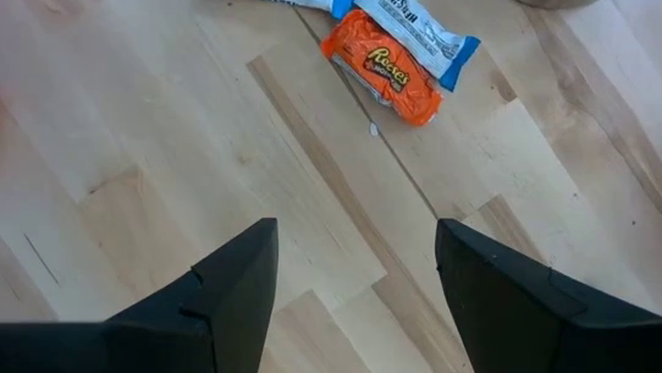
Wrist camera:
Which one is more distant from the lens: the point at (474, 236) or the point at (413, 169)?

the point at (413, 169)

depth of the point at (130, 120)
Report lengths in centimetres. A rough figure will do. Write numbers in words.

twenty-four centimetres

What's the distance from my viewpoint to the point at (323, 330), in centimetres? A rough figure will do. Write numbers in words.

twenty-five centimetres

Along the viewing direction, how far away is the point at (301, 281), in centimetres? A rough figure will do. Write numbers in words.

twenty-four centimetres

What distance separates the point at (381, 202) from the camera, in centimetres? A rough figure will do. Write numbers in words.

twenty-five centimetres

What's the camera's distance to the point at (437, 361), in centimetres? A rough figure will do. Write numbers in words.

twenty-five centimetres

